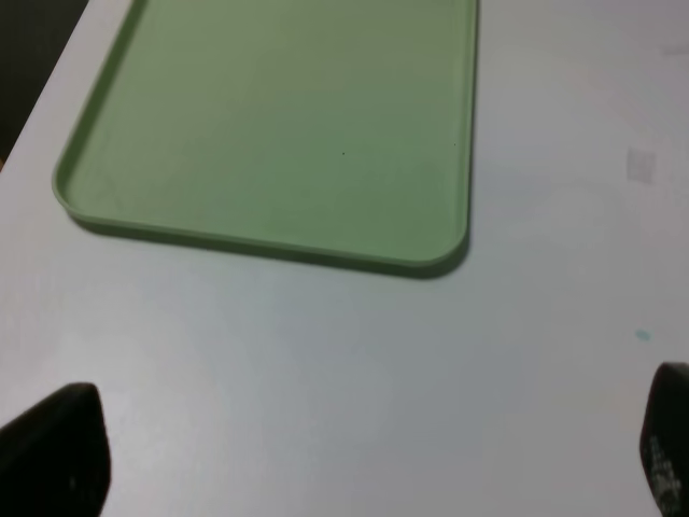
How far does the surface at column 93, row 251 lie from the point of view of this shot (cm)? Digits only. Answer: 40.0
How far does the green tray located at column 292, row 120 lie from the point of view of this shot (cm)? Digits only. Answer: 46.5
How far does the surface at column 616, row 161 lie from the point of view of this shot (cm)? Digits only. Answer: 46.5
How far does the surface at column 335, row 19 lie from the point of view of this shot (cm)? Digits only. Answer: 52.5
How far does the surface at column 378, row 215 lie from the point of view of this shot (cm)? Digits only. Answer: 42.5
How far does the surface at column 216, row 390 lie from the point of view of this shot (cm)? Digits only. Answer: 35.8
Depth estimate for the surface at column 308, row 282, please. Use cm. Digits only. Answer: 39.8
